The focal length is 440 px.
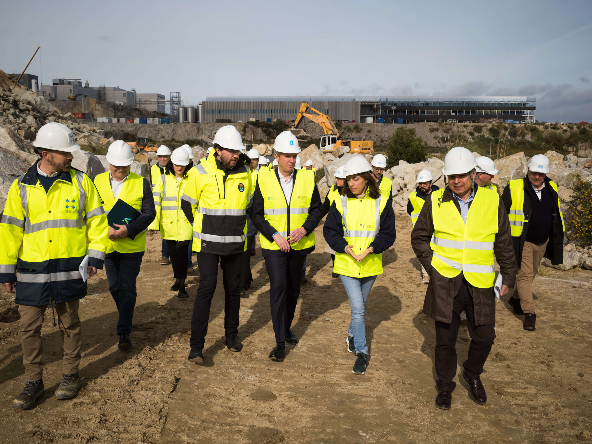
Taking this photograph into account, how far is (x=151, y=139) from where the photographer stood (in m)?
63.5

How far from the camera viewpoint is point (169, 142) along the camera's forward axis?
193ft

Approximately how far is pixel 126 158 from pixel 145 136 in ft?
207

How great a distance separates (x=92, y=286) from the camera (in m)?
7.19

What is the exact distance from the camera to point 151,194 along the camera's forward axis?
16.5 ft

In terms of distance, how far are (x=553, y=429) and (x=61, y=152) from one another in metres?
4.55

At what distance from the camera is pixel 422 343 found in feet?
17.4

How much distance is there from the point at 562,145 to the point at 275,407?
171 feet

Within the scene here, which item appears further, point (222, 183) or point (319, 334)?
point (319, 334)

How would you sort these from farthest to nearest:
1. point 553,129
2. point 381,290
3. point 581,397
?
point 553,129 → point 381,290 → point 581,397

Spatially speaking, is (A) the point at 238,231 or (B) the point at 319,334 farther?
(B) the point at 319,334

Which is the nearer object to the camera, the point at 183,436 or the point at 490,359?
the point at 183,436

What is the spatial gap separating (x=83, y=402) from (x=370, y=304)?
4381 mm

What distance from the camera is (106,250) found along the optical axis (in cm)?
386

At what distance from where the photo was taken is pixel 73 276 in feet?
11.9

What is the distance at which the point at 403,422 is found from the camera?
3554 millimetres

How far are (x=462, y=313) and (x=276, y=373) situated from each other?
11.4ft

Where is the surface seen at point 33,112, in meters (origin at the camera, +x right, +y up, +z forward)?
(-14.52, 6.09, 24.51)

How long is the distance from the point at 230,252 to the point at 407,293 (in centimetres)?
410

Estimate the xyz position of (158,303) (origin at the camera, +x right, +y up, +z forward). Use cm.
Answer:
(-202, -120, 649)

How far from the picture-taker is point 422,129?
65135mm

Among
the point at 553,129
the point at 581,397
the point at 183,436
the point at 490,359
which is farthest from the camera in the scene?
the point at 553,129

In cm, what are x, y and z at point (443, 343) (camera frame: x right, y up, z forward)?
(127, -104, 374)
